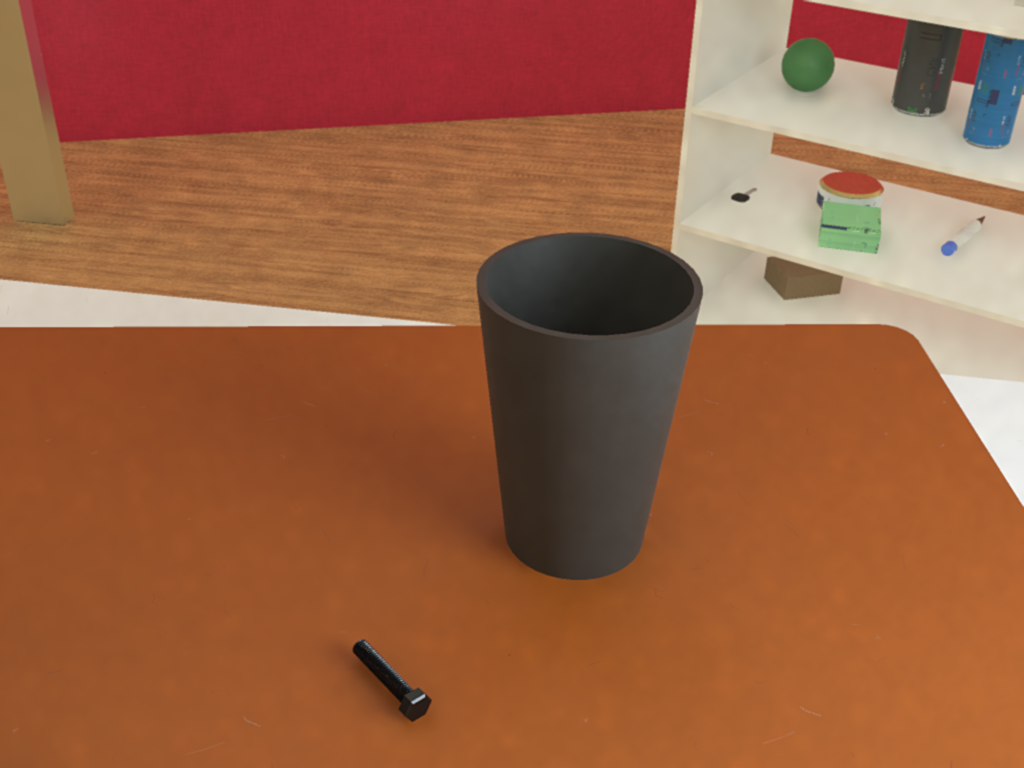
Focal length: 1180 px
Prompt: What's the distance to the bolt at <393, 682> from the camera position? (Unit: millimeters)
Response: roughly 386 mm

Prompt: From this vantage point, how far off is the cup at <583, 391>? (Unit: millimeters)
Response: roughly 382 mm

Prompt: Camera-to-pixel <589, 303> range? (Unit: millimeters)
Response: roughly 442 mm

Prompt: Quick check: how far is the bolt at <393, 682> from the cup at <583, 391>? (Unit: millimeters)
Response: roughly 114 mm

